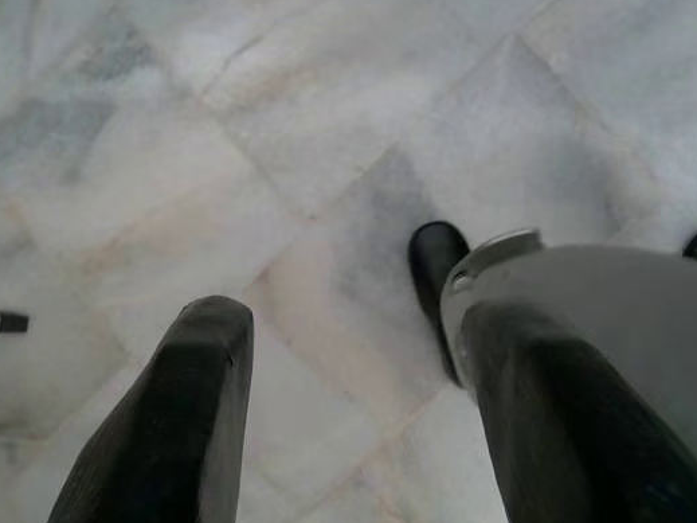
what depth is the surface at (333, 351) at
1) 36 centimetres
2) 20 centimetres
3) 115 centimetres
4) 64 centimetres
4) 64 centimetres
what depth is the surface at (254, 200) at
1) 31 centimetres
2) 45 centimetres
3) 64 centimetres
3) 64 centimetres
what depth is the surface at (380, 347) at
1) 35 centimetres
2) 64 centimetres
2) 64 centimetres
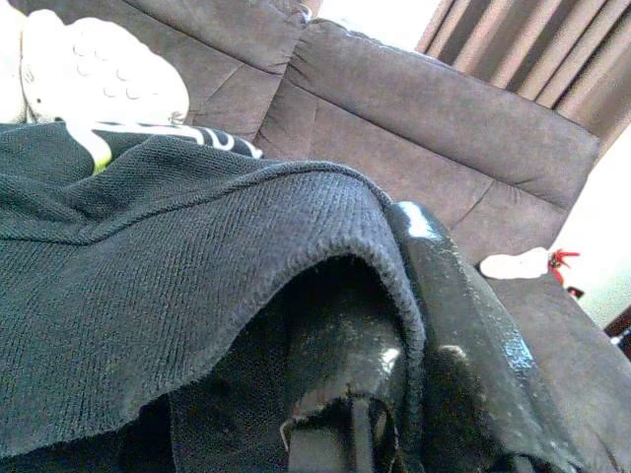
what depth is the surface at (613, 381) at
1) 76 centimetres
2) 54 centimetres
3) 149 centimetres
4) 106 centimetres
1) 76 centimetres
what depth is the surface at (287, 150) at
1) 96 centimetres
2) 31 centimetres
3) 54 centimetres
1) 96 centimetres
what depth is the surface at (80, 149) at
1) 18 centimetres
2) 12 centimetres
2) 12 centimetres
